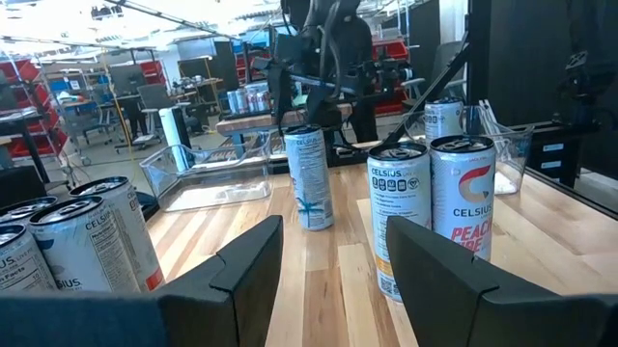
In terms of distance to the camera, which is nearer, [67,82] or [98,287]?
[98,287]

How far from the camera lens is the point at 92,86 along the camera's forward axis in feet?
12.740

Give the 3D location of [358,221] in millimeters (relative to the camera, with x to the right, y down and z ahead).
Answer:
(75, 71, 499)

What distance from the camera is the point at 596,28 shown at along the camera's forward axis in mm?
628

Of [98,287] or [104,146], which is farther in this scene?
[104,146]

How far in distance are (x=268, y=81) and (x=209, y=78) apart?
152.89 inches

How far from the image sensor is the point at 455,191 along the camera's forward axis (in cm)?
27.0

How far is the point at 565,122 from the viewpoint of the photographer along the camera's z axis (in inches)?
29.58

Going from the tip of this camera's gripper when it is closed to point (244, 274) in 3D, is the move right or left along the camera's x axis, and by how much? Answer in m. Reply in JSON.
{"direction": "left", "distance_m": 0.024}

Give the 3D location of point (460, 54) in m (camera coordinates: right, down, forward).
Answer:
(0.315, -0.259, 0.658)

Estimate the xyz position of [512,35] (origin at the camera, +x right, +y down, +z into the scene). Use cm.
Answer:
(48.0, -33.8, 73.8)

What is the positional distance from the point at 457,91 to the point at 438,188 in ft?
1.738

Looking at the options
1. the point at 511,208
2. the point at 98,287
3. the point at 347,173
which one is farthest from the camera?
the point at 347,173

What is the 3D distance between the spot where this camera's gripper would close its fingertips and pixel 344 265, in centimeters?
30.2

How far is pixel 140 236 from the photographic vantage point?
33.4 cm

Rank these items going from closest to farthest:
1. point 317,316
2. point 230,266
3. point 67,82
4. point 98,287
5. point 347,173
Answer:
1. point 230,266
2. point 98,287
3. point 317,316
4. point 347,173
5. point 67,82

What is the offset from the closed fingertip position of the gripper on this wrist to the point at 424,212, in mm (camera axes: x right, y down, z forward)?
(92, 13, 171)

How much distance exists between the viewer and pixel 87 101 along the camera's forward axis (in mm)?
3892

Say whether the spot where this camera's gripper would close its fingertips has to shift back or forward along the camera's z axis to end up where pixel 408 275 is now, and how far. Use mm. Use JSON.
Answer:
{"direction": "back", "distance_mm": 22}

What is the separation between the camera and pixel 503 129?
0.633 metres

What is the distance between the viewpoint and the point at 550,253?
0.359m

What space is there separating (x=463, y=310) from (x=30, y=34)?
507.8cm

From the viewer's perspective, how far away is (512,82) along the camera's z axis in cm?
77.1

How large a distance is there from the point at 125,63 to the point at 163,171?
4.063 m

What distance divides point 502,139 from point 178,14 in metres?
4.090

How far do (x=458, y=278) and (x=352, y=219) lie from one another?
445mm

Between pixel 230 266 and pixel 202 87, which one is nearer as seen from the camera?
pixel 230 266
